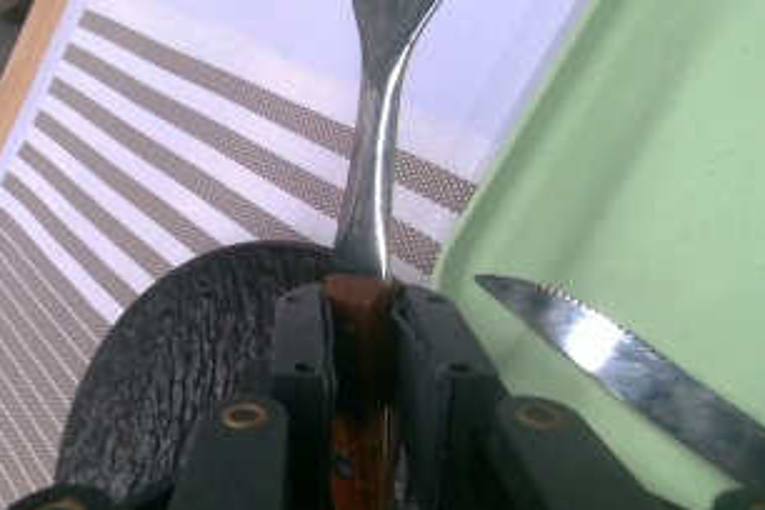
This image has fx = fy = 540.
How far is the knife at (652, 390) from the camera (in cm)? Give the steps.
Physical size ≈ 1.5 cm
Edge pixels: (637, 412), (672, 362)
Apparent size = √((672 − 637)² + (412 − 362)²) = 61 px
Distance from the camera = focal length × physical size / apparent size = 540 × 1.5 / 61 = 13.3 cm
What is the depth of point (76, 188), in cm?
30.8
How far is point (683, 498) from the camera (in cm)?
13.3
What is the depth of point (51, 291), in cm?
30.5
